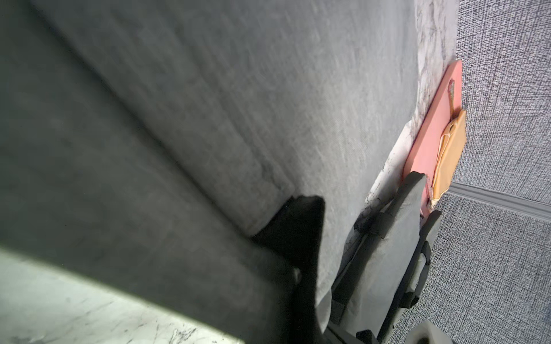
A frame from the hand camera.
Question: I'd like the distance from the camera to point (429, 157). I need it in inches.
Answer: Looks like 17.3 in.

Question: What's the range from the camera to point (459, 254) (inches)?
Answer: It's roughly 27.5 in from the lens.

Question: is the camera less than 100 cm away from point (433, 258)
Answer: yes

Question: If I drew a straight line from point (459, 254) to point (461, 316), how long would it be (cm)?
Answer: I get 18.8 cm.

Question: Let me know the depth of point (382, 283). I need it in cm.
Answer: It's about 34.8 cm away.

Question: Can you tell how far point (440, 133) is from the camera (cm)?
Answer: Close to 46.4 cm.

